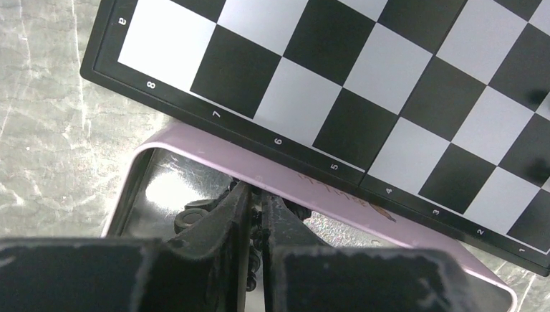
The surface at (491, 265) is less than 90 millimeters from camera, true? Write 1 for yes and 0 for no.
0

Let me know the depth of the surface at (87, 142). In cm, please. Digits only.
15.7

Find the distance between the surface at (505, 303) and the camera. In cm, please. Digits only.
15.0

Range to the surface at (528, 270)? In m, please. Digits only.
0.210

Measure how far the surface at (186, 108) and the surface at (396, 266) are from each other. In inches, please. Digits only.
4.9

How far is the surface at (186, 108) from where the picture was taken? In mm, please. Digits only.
140

